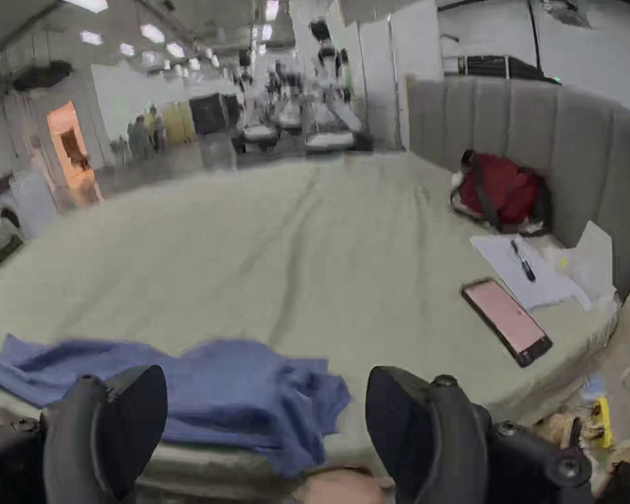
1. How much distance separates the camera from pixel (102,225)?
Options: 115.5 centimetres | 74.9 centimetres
74.9 centimetres
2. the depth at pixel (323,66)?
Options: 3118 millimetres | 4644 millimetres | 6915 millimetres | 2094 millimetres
2094 millimetres
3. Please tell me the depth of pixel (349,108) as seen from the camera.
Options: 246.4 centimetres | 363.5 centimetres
246.4 centimetres
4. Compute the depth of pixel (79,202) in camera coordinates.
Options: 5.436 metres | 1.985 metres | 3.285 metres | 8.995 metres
3.285 metres
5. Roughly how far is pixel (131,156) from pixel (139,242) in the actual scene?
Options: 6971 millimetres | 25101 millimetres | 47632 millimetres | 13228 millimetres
6971 millimetres
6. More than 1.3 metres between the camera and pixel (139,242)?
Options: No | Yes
No
